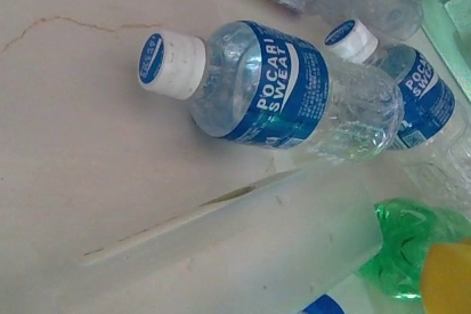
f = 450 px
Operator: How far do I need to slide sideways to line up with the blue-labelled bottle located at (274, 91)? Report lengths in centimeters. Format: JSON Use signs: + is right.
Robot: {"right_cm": 3.7}
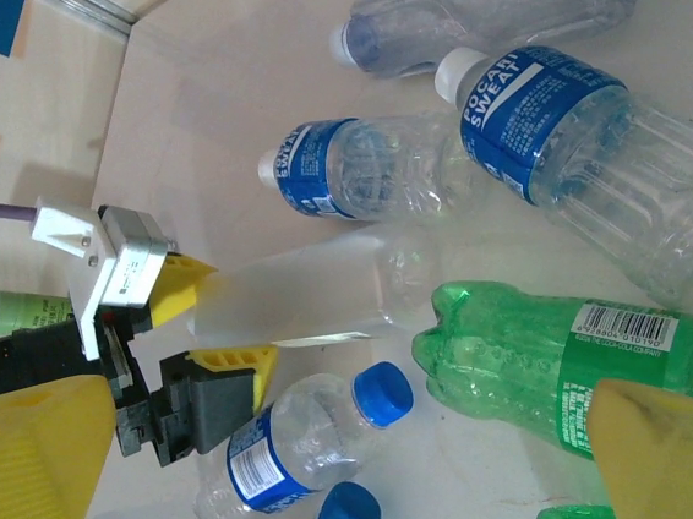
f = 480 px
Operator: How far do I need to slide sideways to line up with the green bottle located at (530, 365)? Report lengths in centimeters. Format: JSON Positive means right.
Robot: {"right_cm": 6.8}
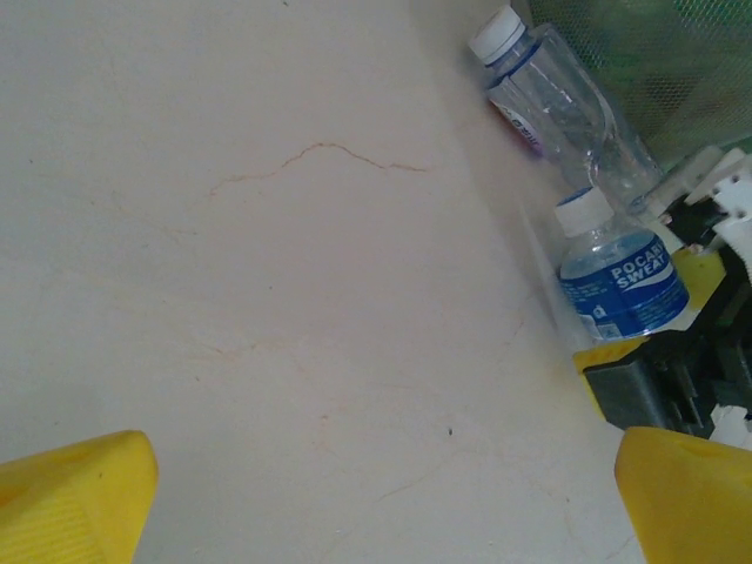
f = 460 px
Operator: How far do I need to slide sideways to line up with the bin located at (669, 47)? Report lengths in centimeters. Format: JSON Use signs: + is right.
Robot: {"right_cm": 18.2}
